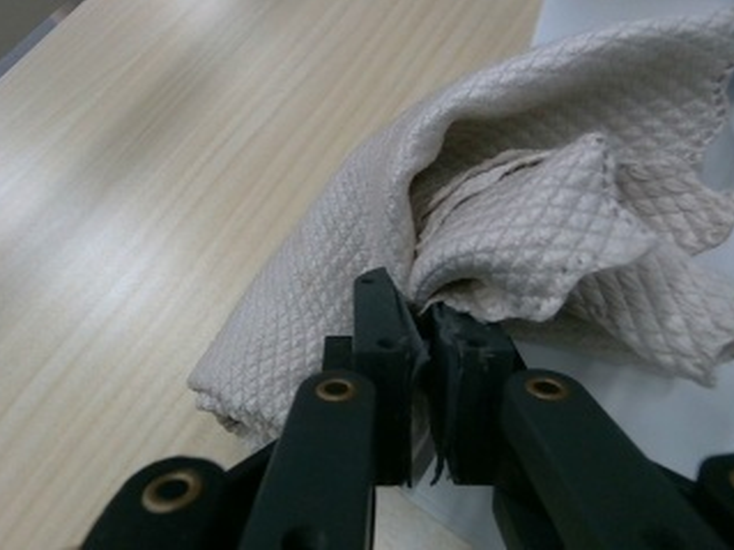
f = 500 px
- the spot at column 320, row 164 observed depth: 7.0 inches
- camera depth of the spot at column 86, row 452: 5.9 inches
- camera range to the spot at column 56, row 362: 6.8 inches
- depth at the spot at column 394, row 355: 2.8 inches
- depth of the spot at column 104, row 498: 5.5 inches
- the spot at column 127, row 440 camera distance: 5.8 inches
- the spot at column 369, row 104 distance from lens: 7.4 inches
